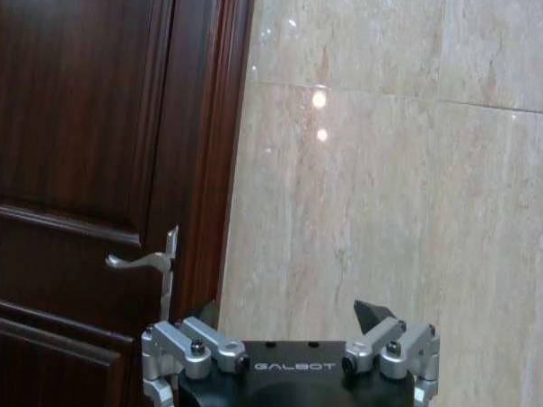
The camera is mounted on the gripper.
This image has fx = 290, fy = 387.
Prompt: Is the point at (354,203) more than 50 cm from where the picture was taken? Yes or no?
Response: No.

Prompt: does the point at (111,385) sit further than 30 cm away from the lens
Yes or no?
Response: Yes.

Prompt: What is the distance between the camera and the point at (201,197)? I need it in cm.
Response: Approx. 38.8 cm.

